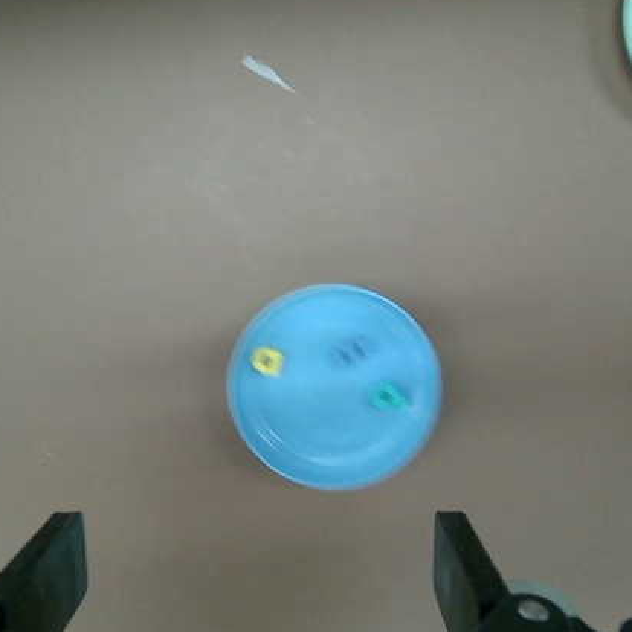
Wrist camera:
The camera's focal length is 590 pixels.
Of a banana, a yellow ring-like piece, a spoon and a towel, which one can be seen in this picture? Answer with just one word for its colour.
Yellow
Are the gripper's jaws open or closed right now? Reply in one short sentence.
The gripper is open, with its two jaws spread wide apart.
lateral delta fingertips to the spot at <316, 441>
Right 1.0 inches.
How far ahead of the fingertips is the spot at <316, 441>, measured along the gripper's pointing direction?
16.1 inches.
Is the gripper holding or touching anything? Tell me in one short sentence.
No, there is nothing between the gripper's jaws.
